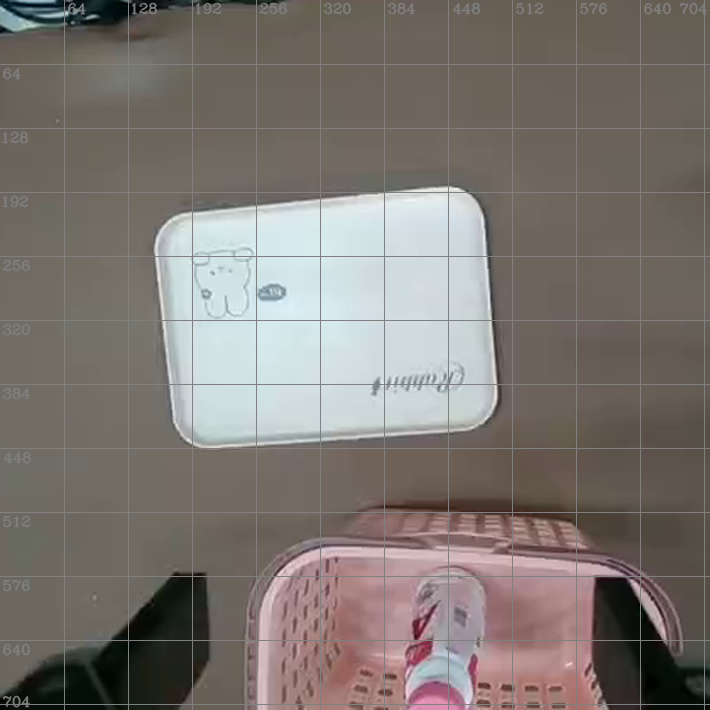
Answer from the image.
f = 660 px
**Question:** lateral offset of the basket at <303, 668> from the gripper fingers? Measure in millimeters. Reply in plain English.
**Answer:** Roughly 109 mm left.

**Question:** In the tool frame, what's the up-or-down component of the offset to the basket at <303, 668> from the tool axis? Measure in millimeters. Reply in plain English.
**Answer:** Estimate: 238 mm down.

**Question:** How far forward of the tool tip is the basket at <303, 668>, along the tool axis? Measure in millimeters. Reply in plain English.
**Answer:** Around 350 mm to go.

